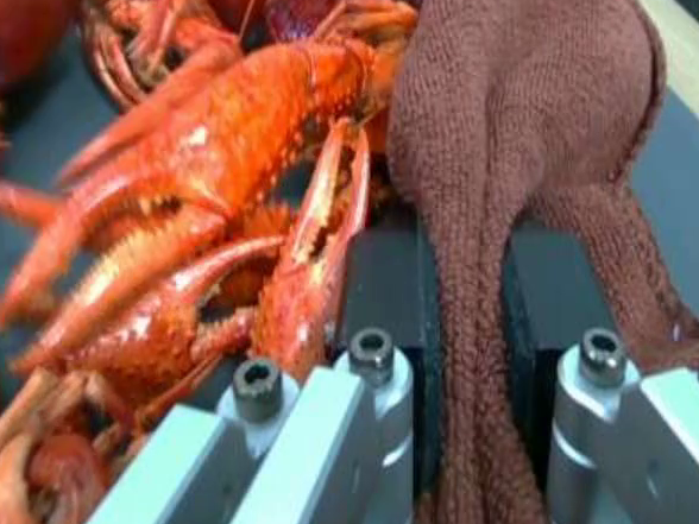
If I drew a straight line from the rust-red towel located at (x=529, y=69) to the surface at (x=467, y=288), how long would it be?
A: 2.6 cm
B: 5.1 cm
B

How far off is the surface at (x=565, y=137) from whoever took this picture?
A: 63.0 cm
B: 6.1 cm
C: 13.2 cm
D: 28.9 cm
C

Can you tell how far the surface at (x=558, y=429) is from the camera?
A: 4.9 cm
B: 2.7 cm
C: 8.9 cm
C

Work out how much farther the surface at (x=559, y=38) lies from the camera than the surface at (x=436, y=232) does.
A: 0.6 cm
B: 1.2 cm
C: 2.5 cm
C

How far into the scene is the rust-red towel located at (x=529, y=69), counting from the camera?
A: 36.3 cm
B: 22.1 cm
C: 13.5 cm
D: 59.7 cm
C

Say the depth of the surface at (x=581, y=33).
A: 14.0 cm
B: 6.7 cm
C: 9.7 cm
A

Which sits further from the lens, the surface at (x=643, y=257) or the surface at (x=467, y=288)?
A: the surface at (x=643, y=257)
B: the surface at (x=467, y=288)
A

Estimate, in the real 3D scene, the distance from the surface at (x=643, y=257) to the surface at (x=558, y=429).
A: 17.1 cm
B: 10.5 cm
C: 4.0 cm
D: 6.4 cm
D

